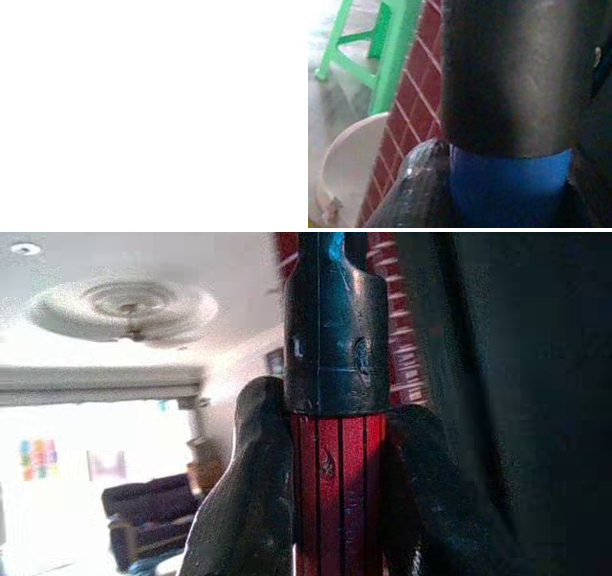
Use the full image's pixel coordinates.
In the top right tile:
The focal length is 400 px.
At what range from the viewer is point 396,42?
121.9 cm

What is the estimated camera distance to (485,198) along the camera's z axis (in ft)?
0.212

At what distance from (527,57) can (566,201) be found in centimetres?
2.9

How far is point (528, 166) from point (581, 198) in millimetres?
14

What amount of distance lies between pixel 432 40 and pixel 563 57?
385 millimetres

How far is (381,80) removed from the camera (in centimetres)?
126.5

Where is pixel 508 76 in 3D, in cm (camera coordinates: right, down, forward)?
(0.7, -0.5, 5.7)

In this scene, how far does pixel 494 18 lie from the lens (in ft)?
0.187

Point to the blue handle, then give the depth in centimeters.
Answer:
[506,223], 6.6 centimeters

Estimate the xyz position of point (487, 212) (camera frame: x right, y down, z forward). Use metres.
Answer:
(0.004, 0.016, 0.066)

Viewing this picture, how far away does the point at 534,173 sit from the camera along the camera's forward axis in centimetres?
6.3

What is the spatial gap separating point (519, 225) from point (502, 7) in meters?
0.035

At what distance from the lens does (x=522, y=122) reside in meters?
0.059

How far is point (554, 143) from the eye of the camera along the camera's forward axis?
0.205ft

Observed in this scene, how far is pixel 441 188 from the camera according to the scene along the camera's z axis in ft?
0.229
